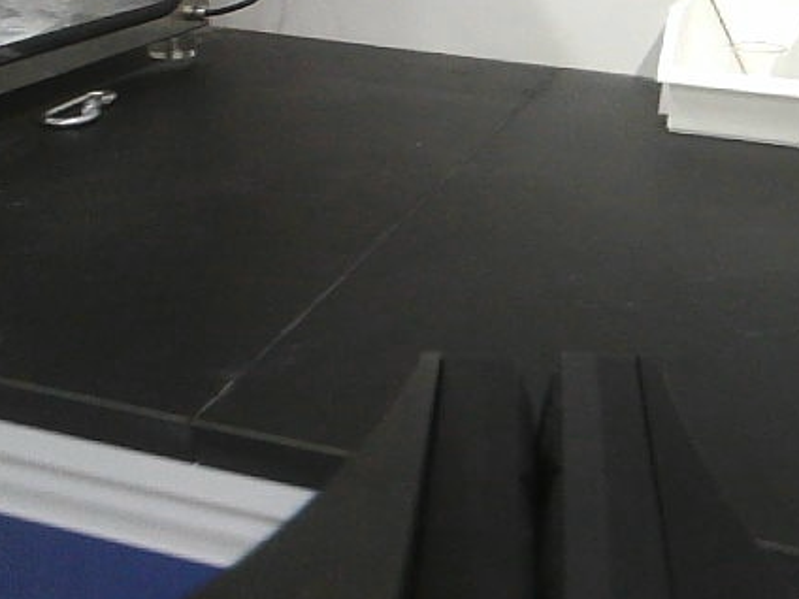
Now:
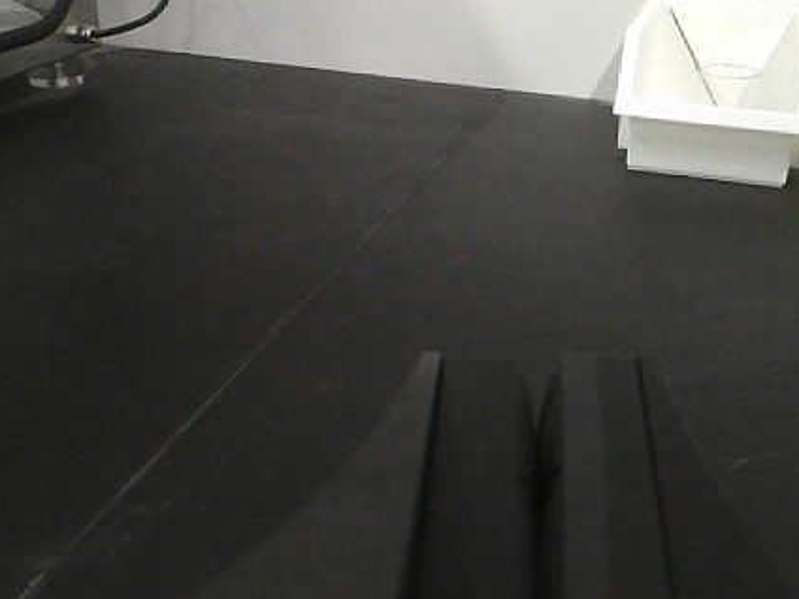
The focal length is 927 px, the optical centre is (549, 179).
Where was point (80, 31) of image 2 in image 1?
[195, 10]
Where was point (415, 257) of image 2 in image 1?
[490, 191]
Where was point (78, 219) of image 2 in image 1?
[214, 158]
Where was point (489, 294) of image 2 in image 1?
[551, 218]
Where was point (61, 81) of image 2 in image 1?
[176, 54]
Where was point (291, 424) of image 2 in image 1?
[404, 297]
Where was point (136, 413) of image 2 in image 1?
[286, 286]
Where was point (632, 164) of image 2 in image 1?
[671, 127]
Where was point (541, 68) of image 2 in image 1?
[592, 48]
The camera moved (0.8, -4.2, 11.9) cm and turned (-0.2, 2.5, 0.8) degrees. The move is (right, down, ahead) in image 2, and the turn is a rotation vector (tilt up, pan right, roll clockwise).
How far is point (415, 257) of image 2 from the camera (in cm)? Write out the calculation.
Match in image 1: (490, 191)
Lens distortion: small
Without the rotation = (490, 191) rotated by (0.2, -2.5, -0.8) degrees = (449, 189)
Parallax in y = 189 - 257 = -68 px
Pixels from centre = 189 - 179 = 10 px
Depth = (focal length × move down - pixels from centre × move ahead) / parallax = (927 × (-4.2) - 10 × 11.9) / (-68) = (-3893.4 - 119) / (-68) = -4012.4 / (-68) = 59.0 cm
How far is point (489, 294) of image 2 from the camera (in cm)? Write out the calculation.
Match in image 1: (551, 218)
Lens distortion: small
Without the rotation = (551, 218) rotated by (0.2, -2.5, -0.8) degrees = (511, 215)
Parallax in y = 215 - 294 = -79 px
Pixels from centre = 215 - 179 = 36 px
Depth = (focal length × move down - pixels from centre × move ahead) / parallax = (927 × (-4.2) - 36 × 11.9) / (-79) = (-3893.4 - 428.4) / (-79) = -4321.8 / (-79) = 54.7 cm
